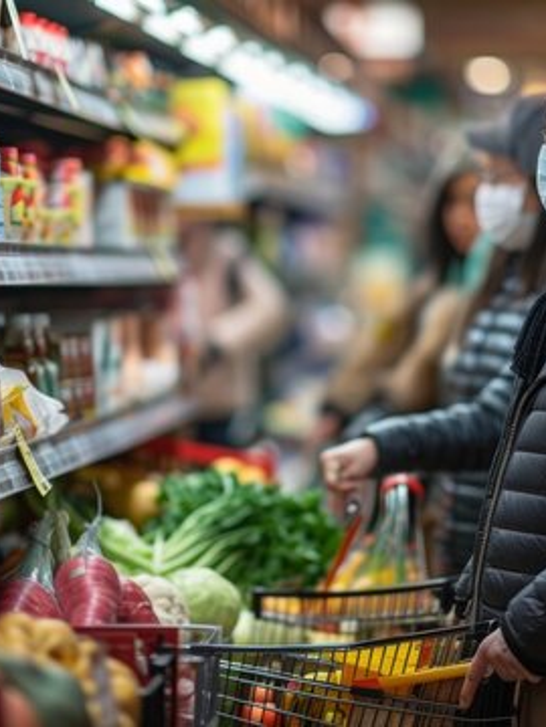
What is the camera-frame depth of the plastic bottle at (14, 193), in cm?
432.8
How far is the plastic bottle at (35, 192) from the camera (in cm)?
455.9
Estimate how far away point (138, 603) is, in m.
3.92
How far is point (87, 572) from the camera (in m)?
3.88
